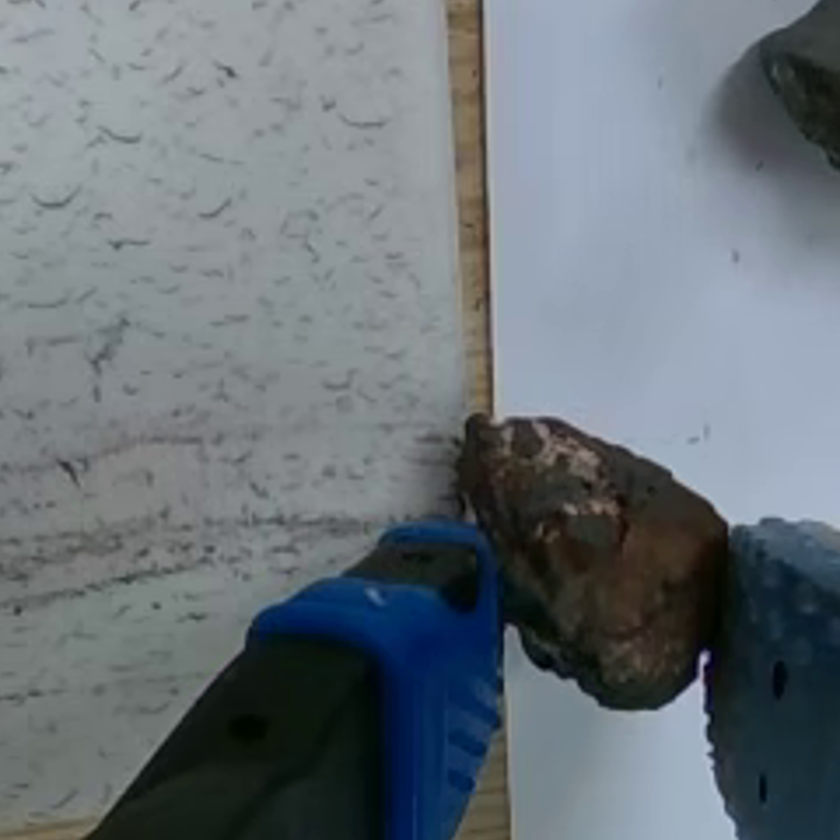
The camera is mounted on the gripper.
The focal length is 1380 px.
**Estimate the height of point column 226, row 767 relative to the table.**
36mm

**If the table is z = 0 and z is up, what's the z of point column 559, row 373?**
0mm

